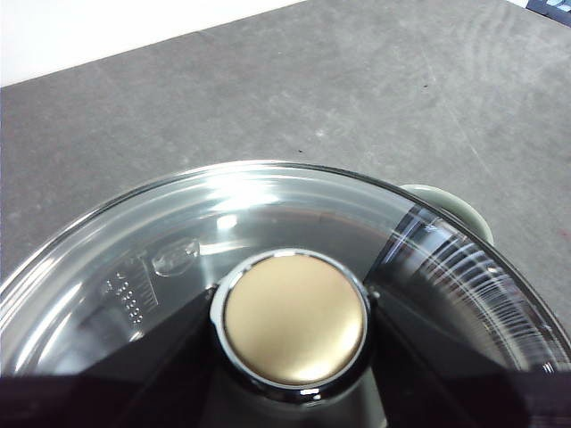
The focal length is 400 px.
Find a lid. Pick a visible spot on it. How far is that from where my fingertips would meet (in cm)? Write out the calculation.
Where the fingertips would meet: pixel (291, 296), depth ≈ 13.3 cm
Lid: pixel (161, 244), depth ≈ 17.6 cm
Forward = object depth − fingertip depth = 17.6 − 13.3 = 4.3 cm
Right of the fingertips ≈ -5.6 cm
Down from the fingertips ≈ -1.4 cm
Straight-line distance = √(forward² + right² + down²) = √(4.3² + (-5.6)² + (-1.4)²) = 7.2 cm
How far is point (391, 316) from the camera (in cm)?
10.5
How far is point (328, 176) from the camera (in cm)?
19.3
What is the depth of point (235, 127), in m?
0.458
